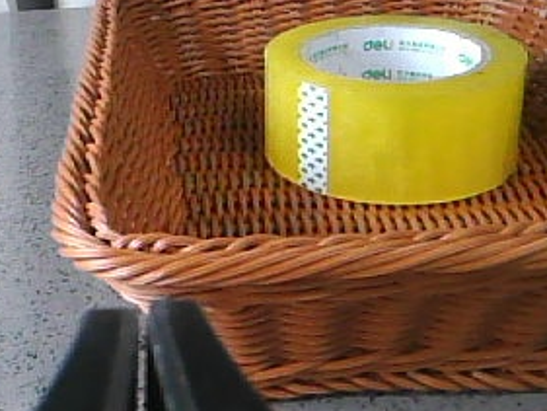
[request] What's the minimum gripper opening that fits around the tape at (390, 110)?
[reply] Roughly 0.108 meters.
